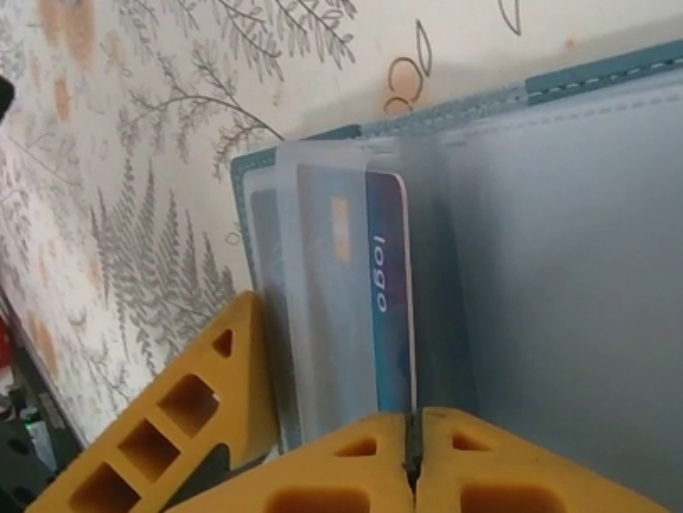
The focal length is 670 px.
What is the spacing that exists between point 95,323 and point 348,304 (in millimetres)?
259

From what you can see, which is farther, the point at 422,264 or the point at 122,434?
the point at 122,434

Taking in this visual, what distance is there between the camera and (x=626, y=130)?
0.255 ft

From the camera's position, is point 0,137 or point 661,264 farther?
point 0,137

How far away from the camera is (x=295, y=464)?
0.256 feet

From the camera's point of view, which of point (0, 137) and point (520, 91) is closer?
point (520, 91)

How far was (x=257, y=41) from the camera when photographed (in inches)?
6.21

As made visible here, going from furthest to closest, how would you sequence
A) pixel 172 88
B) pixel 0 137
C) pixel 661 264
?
pixel 0 137, pixel 172 88, pixel 661 264

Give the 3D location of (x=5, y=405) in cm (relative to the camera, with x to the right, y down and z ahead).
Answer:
(-26.1, 11.6, 55.9)

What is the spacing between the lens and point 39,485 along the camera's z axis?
0.192m

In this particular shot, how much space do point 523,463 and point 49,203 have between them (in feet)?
1.142

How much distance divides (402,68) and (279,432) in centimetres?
9.3

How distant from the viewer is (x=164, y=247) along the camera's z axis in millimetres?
239

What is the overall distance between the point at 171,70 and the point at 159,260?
74 mm

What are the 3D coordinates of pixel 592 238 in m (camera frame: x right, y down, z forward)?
(0.033, -0.002, 0.085)

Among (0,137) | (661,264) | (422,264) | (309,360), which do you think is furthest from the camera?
(0,137)

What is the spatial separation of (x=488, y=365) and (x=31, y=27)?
12.18 inches

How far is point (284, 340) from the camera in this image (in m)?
0.154

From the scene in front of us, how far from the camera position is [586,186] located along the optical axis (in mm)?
84

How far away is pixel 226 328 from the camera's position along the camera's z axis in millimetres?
157

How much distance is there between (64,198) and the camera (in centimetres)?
34.1

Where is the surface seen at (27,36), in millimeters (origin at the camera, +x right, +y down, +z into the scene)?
(-155, -110, 338)

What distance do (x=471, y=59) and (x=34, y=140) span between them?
12.85 inches
